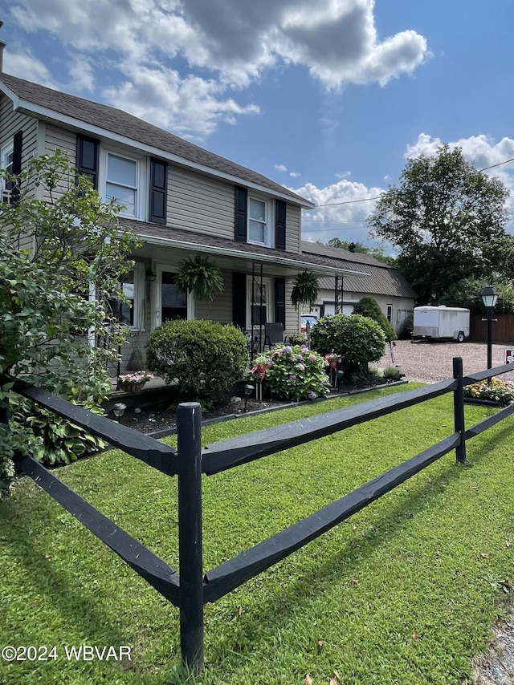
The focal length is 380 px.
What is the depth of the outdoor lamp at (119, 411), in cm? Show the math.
Endpoints: (125, 404), (116, 421)
Real size: about 24.7 cm
Apparent size = sqrt((125 - 116)^2 + (421 - 404)^2) = 19 px
Distance = focal length * real size / apparent size = 380 * 24.7 / 19 = 494.0 cm
